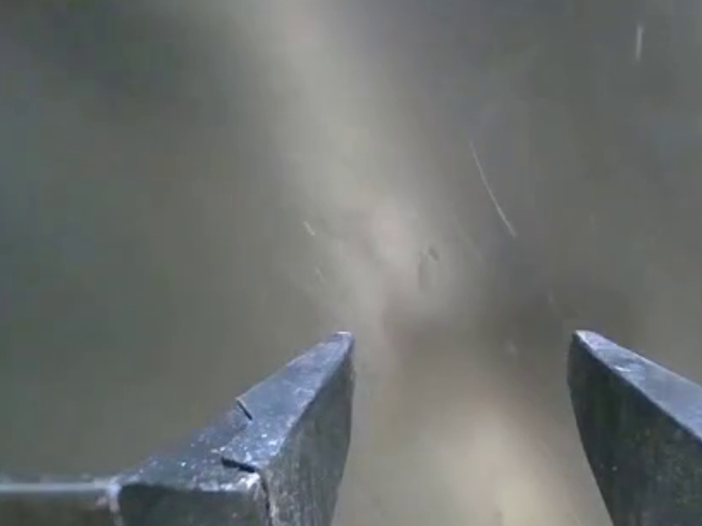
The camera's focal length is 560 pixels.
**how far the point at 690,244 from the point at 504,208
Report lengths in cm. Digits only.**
7.7

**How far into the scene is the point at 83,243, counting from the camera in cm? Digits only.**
28.7

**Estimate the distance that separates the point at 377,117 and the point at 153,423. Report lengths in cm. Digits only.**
17.3

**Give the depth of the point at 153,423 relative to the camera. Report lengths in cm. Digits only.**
26.9

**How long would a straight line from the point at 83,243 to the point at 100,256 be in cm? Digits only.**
1.2

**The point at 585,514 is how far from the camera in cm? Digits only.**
21.5

